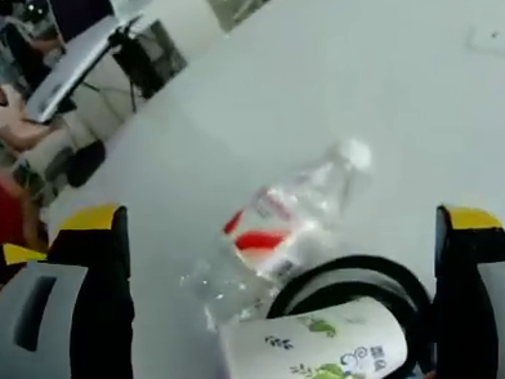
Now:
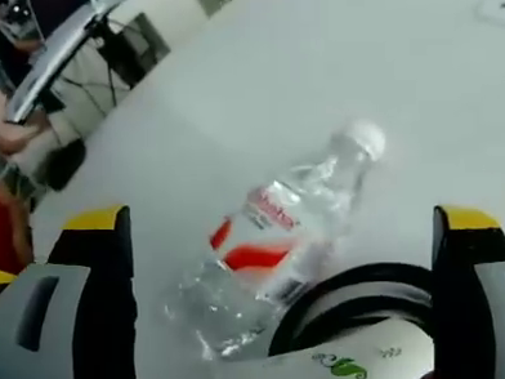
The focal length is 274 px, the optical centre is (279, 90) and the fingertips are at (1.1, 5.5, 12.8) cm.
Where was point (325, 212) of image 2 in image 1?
[317, 209]
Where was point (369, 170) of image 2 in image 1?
[355, 178]
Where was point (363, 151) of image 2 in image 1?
[350, 162]
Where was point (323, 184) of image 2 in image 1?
[315, 189]
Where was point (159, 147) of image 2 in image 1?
[176, 153]
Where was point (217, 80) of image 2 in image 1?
[232, 95]
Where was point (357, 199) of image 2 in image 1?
[345, 203]
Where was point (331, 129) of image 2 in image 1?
[327, 143]
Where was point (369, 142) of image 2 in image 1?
[354, 156]
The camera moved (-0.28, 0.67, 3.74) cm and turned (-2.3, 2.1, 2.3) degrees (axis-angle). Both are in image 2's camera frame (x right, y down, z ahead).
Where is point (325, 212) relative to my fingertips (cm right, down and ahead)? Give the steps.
Same point in image 1: (317, 209)
Lens distortion: noticeable, but triangulation still works here
Corrected for the turn = (317, 209) rotated by (2.3, -2.1, -2.3) degrees = (311, 194)
Disparity in y = 194 - 212 = -18 px
Pixels from centre = 194 - 90 = 104 px
Depth = (focal length * move down - pixels from centre * move ahead) / disparity = (274 * 0.67 - 104 * 3.74) / (-18) = (183.58 - 388.96) / (-18) = -205.38 / (-18) = 11.4 cm
Right of the camera ≈ 2.1 cm
Down from the camera ≈ 5.5 cm
Offset = (right, down, depth) - fingertips = (2.1, 5.5, 11.4) - (1.1, 5.5, 12.8) = (1.0, 0.0, -1.4) cm
Between the fingers? yes
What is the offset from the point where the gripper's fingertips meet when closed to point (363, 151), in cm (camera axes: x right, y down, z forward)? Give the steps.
Same point in image 1: (350, 162)
Lens distortion: small
Corrected for the turn = (350, 162) rotated by (2.3, -2.1, -2.3) degrees = (341, 147)
Disparity in x = 341 - 363 = -22 px
Pixels from centre = 341 - 279 = 62 px
Depth = (focal length * move right - pixels from centre * move ahead) / disparity = (274 * (-0.28) - 62 * 3.74) / (-22) = (-76.72 - 231.88) / (-22) = -308.6 / (-22) = 14.0 cm
Right of the camera ≈ 4.5 cm
Down from the camera ≈ 3.3 cm
Offset = (right, down, depth) - fingertips = (4.5, 3.3, 14.0) - (1.1, 5.5, 12.8) = (3.4, -2.2, 1.2) cm
Between the fingers? no
